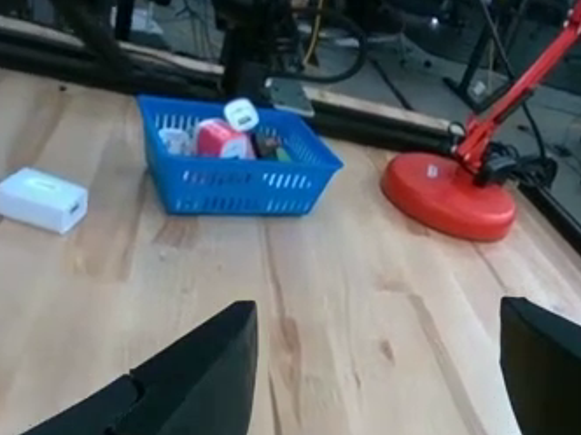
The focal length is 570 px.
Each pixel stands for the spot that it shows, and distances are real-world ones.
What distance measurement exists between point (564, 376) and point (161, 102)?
462 millimetres

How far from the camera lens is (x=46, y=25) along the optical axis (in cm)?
69.9

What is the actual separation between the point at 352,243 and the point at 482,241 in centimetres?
15.5

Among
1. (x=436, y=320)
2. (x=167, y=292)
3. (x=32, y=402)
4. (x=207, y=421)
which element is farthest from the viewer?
(x=436, y=320)

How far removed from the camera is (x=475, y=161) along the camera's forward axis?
598 mm

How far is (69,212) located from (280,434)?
0.21 metres

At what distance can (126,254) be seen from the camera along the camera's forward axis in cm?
40.0

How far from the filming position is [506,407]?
35.8 centimetres

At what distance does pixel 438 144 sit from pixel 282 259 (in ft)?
1.23

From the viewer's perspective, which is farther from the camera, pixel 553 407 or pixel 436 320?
pixel 436 320

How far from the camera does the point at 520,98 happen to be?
59.6 cm

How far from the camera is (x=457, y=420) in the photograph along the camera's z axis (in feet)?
1.11

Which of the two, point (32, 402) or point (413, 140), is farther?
point (413, 140)

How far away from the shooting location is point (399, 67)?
4636 millimetres

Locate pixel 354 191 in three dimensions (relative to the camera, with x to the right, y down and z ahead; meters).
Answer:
(0.066, -0.027, 0.583)

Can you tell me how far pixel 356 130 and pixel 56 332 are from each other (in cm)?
46.5

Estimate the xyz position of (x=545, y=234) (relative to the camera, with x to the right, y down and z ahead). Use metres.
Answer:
(0.284, 0.019, 0.613)

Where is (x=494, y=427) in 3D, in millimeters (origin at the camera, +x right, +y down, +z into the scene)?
(126, 130, 340)

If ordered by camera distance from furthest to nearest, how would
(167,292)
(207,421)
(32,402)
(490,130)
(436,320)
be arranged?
(490,130), (436,320), (167,292), (32,402), (207,421)

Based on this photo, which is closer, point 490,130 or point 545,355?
point 545,355

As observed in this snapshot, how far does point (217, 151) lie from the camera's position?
0.45 m

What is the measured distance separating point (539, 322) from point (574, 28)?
0.64 metres

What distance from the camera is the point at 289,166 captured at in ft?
1.50
